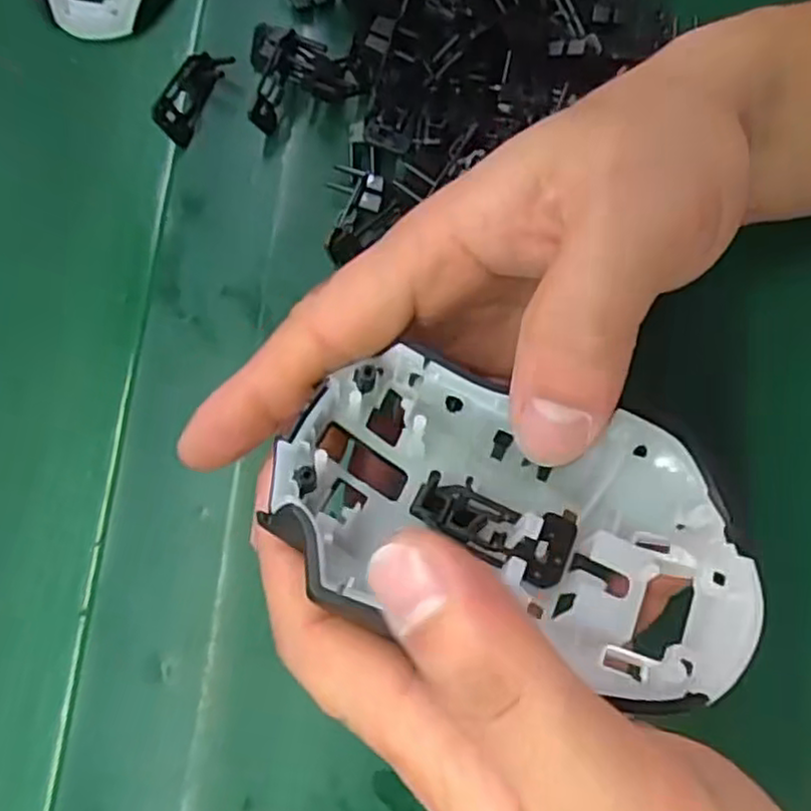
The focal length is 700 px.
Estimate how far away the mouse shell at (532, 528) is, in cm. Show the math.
Edge pixels: (273, 451), (765, 603)
True span ≈ 12.9 cm
Apparent span = √((765 − 273)² + (603 − 451)²) = 515 px
Distance = focal length × true span / apparent span = 700 × 12.9 / 515 = 17.5 cm
